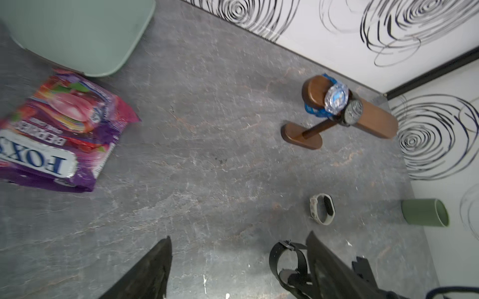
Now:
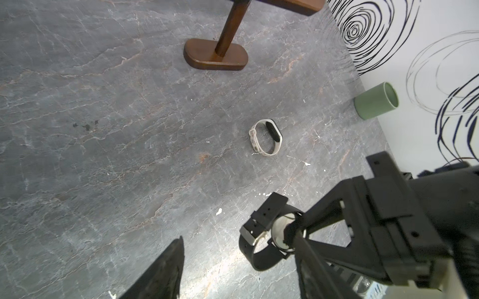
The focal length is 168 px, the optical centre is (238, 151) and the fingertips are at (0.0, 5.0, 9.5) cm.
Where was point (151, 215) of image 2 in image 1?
[237, 234]
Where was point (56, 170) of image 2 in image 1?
[201, 182]
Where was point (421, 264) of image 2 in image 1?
out of view
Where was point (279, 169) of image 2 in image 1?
[326, 238]
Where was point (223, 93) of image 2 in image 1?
[298, 163]
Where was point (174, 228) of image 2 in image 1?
[247, 250]
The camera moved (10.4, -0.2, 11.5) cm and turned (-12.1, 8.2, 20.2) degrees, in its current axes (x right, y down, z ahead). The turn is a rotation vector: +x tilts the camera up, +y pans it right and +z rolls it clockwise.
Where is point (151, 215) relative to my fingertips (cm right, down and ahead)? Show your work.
Same point in image 1: (237, 234)
Lens distortion: small
Corrected for the turn = (237, 234) rotated by (12.1, -8.2, -20.2) degrees = (235, 194)
Parallax in x = 235 - 151 = 84 px
Pixels from centre = 235 - 238 = -3 px
Depth = (focal length * move right - pixels from centre * move ahead) / parallax = (168 * 10.4 - (-3) * 11.5) / 84 = (1747.2 - (-34.5)) / 84 = 1781.7 / 84 = 21.2 cm
Right of the camera ~ -10.9 cm
Down from the camera ~ 7.7 cm
Offset = (right, down, depth) - fingertips = (-10.9, 7.7, 21.2) - (0.0, 5.0, 9.5) = (-10.9, 2.7, 11.7) cm
Between the fingers? no
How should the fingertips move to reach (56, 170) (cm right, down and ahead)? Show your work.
Same point in image 1: (201, 182)
Lens distortion: small
Corrected for the turn = (201, 182) rotated by (12.1, -8.2, -20.2) degrees = (184, 163)
Parallax in x = 184 - 56 = 128 px
Pixels from centre = 184 - 238 = -54 px
Depth = (focal length * move right - pixels from centre * move ahead) / parallax = (168 * 10.4 - (-54) * 11.5) / 128 = (1747.2 - (-621)) / 128 = 2368.2 / 128 = 18.5 cm
Right of the camera = (x - centre x) * depth / focal length = (56 - 238) * 18.5 / 168 = -20.0 cm
Down from the camera = (y - centre y) * depth / focal length = (170 - 151) * 18.5 / 168 = 2.1 cm
Offset = (right, down, depth) - fingertips = (-20.0, 2.1, 18.5) - (0.0, 5.0, 9.5) = (-20.0, -2.9, 9.0) cm
Between the fingers? no
